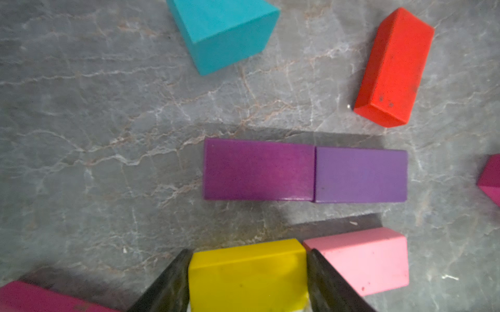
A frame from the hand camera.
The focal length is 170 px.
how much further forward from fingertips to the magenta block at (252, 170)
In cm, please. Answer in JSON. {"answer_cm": 1.4}
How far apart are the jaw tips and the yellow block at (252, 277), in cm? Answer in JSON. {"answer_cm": 1.1}
